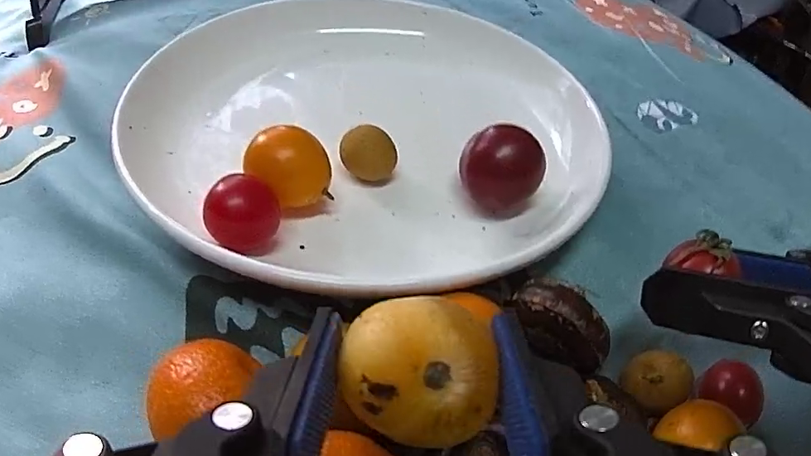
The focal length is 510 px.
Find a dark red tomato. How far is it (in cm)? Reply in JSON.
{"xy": [240, 209], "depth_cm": 18.7}
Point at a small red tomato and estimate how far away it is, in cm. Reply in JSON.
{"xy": [733, 385], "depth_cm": 15.6}
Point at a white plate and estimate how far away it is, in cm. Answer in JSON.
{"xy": [328, 63], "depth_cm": 32.8}
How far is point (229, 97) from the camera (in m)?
0.286
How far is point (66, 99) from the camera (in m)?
0.277
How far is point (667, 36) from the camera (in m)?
0.434
